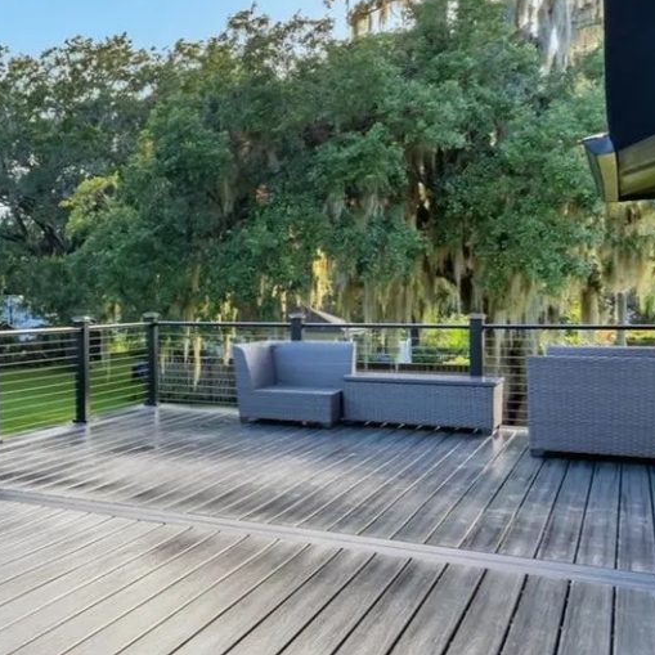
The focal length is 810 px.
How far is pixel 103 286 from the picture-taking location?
11035mm

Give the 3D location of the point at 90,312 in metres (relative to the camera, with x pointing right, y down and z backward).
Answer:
(-4.07, -0.27, -13.40)

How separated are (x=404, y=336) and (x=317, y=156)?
2538 millimetres

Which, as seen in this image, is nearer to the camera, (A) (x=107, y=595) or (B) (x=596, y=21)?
(A) (x=107, y=595)

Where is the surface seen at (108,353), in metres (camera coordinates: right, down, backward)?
(-2.09, 0.24, -7.49)

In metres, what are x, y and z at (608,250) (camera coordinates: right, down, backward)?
(3.50, -1.00, -10.78)

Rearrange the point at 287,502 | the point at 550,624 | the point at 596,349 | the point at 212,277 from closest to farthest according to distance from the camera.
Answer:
the point at 550,624
the point at 287,502
the point at 596,349
the point at 212,277

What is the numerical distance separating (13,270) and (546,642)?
16.8m

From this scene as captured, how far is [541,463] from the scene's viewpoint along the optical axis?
5281 mm

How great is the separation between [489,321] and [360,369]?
318 centimetres

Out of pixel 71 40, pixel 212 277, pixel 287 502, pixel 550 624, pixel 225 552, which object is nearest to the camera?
pixel 550 624

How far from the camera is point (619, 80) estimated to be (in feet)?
14.0

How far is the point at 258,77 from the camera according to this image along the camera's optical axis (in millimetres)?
10619

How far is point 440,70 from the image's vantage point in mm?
10476

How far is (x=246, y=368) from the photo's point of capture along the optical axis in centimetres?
660

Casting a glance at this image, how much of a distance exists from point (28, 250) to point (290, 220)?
10081mm

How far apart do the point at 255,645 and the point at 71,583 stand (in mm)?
875

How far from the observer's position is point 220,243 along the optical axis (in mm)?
10647

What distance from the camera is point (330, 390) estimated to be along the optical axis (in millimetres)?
6633

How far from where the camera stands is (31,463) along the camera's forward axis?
4943 mm

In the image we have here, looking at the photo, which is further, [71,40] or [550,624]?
[71,40]

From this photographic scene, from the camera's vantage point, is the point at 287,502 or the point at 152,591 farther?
the point at 287,502

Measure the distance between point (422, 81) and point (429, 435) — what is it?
18.7ft
